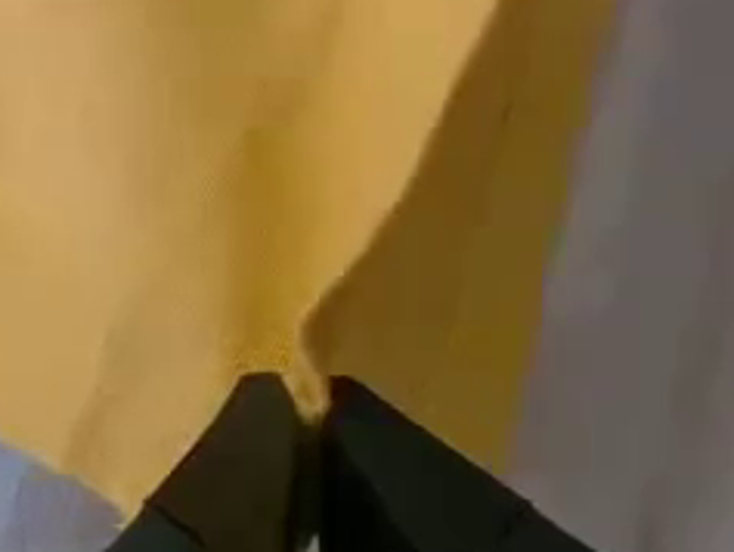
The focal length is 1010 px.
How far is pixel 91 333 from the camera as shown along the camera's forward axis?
0.18 meters

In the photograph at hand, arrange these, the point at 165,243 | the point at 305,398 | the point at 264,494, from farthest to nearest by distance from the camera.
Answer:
1. the point at 165,243
2. the point at 305,398
3. the point at 264,494

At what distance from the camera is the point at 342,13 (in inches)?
7.28

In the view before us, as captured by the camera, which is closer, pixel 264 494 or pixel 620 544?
pixel 264 494

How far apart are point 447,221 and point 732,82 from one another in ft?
0.21

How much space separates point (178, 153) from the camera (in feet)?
0.58

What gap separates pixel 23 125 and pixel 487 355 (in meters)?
0.10

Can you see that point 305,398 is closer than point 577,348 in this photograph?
Yes

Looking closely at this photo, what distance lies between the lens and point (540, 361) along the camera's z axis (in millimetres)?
201

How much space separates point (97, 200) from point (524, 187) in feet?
0.26

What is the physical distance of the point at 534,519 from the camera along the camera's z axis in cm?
7.6

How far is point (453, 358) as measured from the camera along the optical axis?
18.8 cm

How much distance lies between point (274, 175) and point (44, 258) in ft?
0.15

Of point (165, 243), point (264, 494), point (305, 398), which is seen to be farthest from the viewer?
point (165, 243)

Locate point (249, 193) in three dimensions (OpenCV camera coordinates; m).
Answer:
(-0.021, -0.015, 0.177)

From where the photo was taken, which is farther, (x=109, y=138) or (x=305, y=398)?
(x=109, y=138)

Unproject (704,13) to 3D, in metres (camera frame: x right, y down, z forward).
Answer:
(0.064, -0.051, 0.204)

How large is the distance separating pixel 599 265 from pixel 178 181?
8.3cm

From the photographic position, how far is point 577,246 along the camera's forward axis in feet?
0.66

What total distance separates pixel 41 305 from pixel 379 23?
8.1cm

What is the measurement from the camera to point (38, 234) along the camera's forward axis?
0.18m

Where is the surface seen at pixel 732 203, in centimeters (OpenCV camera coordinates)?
(6.8, -1.4, 20.4)

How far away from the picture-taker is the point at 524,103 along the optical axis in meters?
0.19
